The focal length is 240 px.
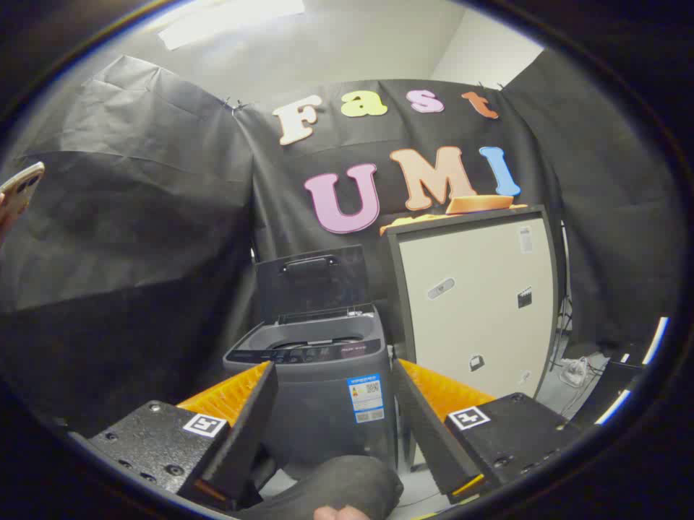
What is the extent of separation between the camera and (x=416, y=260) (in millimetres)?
387

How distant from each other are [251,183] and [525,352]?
112.0cm

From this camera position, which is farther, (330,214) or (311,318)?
(330,214)

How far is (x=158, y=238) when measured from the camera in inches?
17.93

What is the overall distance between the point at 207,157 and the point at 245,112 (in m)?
0.54

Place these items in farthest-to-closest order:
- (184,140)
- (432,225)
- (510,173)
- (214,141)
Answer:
(510,173), (214,141), (184,140), (432,225)

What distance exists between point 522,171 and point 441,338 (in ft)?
3.50

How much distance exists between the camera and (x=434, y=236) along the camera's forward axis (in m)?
0.38

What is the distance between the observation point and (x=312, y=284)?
0.69 m

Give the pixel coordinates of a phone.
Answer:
(15,195)

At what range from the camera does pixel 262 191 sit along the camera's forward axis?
90.9cm

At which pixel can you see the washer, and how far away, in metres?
(319, 383), 0.378 metres

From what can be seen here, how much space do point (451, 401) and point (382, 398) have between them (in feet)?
1.24

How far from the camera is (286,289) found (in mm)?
695

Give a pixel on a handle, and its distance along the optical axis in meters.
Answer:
(309,263), 0.682 meters

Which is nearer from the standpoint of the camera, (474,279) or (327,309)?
(474,279)

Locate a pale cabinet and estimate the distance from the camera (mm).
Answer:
(474, 303), 385 mm

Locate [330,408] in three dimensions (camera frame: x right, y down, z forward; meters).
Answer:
(-0.028, 0.331, 0.375)

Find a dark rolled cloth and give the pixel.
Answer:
(340, 487)

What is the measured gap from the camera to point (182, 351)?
0.49 m

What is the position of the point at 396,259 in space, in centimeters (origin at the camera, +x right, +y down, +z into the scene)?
(8.3, -0.1, 39.0)

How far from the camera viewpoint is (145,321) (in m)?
0.39
